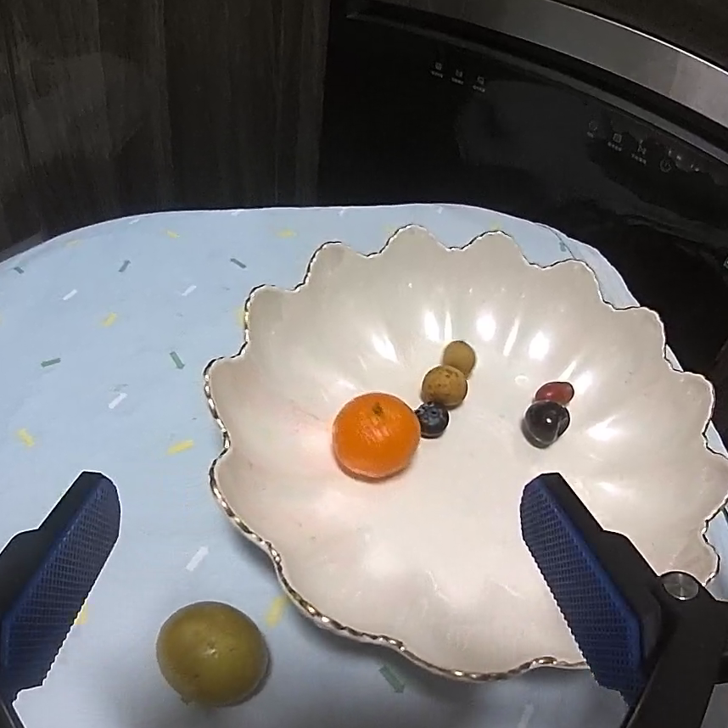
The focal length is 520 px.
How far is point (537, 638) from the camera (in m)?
0.192
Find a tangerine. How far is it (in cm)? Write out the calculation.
Position in the image: (375, 435)
Endpoints: (333, 435), (420, 435)
Span in the image = 420 − 333 = 87 px
Actual span ≈ 4.6 cm
Distance from the camera = focal length × actual span / span in the image = 520 × 4.6 / 87 = 27.5 cm
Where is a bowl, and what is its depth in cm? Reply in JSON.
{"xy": [417, 562], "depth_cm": 24.3}
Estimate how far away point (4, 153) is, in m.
0.440
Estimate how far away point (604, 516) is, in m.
0.254
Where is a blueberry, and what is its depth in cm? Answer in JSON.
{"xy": [545, 423], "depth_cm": 28.6}
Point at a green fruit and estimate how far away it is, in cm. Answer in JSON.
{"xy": [210, 649], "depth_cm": 17.7}
